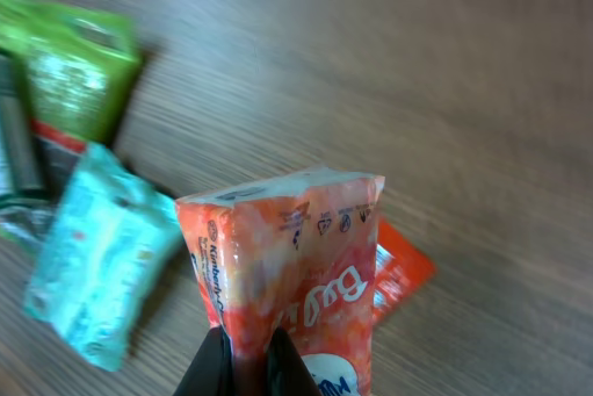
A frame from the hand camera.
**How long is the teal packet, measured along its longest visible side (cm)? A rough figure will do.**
About 11cm.

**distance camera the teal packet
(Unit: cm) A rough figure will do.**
About 21cm.

